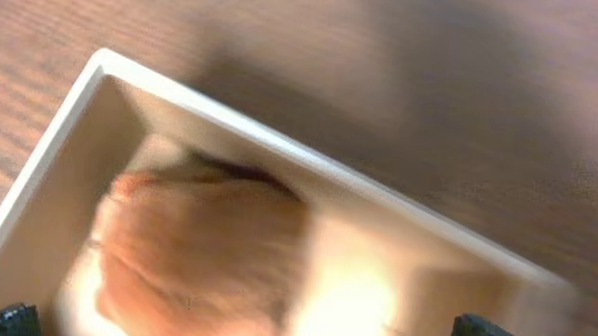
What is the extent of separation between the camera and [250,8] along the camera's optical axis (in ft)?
0.931

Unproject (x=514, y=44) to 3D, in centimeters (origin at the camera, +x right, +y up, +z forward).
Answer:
(13.7, 8.0, 30.6)

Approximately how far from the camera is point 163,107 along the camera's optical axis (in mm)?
190

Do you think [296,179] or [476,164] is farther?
[476,164]

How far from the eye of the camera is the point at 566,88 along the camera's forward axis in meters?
0.304

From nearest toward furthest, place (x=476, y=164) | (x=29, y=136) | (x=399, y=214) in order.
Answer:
(x=399, y=214) → (x=29, y=136) → (x=476, y=164)

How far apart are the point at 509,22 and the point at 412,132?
4.00 inches

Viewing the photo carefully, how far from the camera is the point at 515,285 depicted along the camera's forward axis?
17.6cm

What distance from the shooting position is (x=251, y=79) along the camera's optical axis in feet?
0.900

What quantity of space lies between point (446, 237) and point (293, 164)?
6.6 cm

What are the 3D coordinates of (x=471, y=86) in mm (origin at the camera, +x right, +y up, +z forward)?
(107, 51, 295)

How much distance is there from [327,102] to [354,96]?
0.69 inches

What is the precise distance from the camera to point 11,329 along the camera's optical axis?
0.078m

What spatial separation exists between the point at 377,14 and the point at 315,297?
0.183m

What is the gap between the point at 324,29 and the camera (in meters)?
0.288

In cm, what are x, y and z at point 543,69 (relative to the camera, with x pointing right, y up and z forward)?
(15.4, 6.3, 30.5)

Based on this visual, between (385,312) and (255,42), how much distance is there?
0.592 ft

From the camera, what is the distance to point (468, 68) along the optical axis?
0.976ft

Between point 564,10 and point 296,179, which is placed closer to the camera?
point 296,179

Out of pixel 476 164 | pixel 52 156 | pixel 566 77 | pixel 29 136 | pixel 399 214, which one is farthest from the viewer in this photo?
pixel 566 77

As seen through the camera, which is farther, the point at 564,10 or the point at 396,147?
the point at 564,10

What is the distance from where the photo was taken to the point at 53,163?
0.157m

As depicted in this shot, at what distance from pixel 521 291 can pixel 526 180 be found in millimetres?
135
